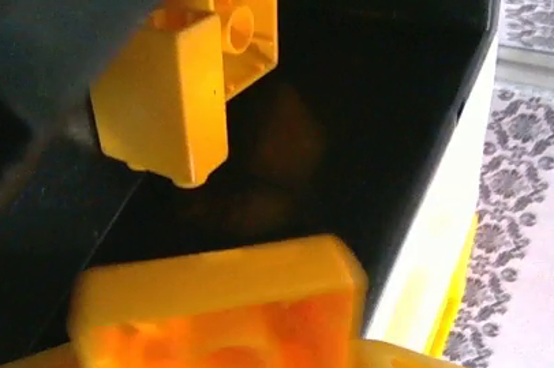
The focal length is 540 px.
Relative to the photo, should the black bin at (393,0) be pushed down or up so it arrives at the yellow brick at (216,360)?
down
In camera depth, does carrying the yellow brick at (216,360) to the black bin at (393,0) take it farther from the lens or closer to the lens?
farther
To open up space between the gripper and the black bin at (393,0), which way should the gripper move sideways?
left
